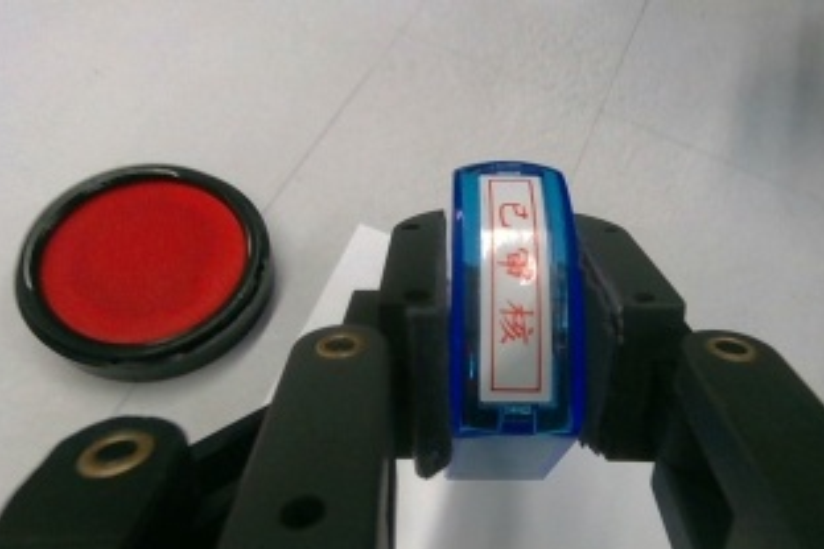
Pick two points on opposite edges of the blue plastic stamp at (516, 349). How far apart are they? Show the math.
True span ≈ 5.9 cm
Opposite edges: (515, 476), (519, 165)
Span in the image = √((519 − 515)² + (476 − 165)²) = 311 px
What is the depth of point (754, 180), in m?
0.231
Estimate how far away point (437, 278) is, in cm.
9.1
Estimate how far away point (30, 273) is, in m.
0.159
